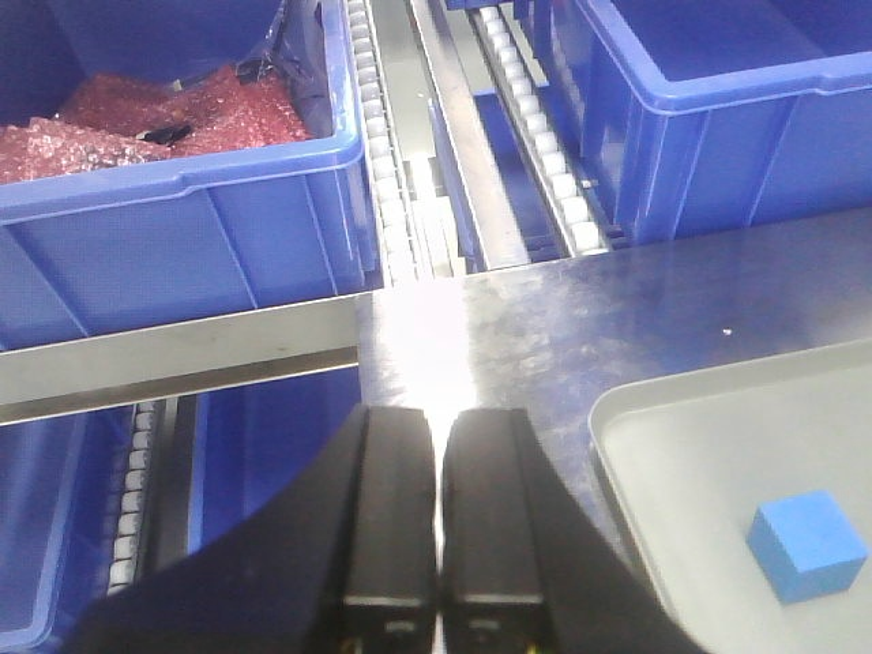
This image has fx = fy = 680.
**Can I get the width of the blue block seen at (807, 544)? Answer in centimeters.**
4.6

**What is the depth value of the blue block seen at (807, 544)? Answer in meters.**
0.305

